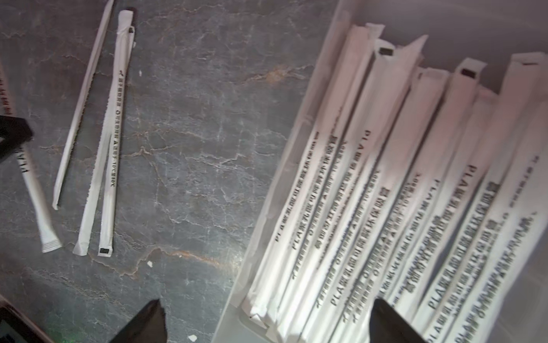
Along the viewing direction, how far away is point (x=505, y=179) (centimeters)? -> Somewhere near 17.8 centimeters.
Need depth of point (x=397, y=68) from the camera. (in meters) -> 0.191 meters from the camera.
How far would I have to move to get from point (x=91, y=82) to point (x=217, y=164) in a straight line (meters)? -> It's about 0.174 meters.
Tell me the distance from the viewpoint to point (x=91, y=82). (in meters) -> Roughly 0.275 meters from the viewpoint.
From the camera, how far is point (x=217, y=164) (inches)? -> 9.5 inches or so.
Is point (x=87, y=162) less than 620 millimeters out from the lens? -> Yes
